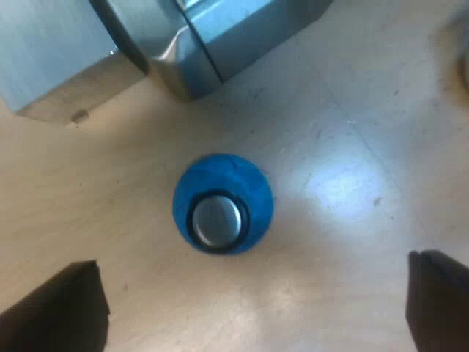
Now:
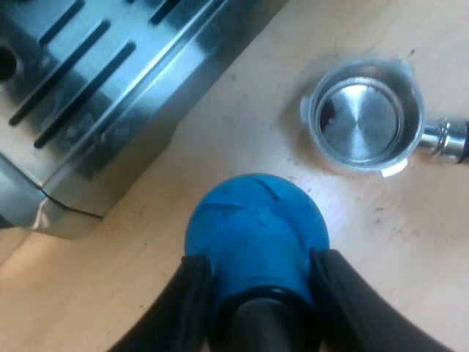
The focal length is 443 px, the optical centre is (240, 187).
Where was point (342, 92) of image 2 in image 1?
out of view
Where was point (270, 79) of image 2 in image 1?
out of view
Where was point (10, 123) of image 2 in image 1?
out of view
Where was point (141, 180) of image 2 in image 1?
[267, 59]
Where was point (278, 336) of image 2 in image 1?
moved
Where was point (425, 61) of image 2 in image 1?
out of view
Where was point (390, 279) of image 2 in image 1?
out of view
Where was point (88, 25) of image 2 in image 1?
out of view
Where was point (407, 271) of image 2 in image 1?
out of view
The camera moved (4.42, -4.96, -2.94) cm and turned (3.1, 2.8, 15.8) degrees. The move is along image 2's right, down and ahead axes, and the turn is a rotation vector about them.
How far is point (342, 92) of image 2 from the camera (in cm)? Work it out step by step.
In image 1: out of view, so can't triangulate
Depth by eye ~ 24.4 cm
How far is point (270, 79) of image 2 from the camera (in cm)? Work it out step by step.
In image 1: out of view, so can't triangulate
Depth by eye ~ 26.8 cm
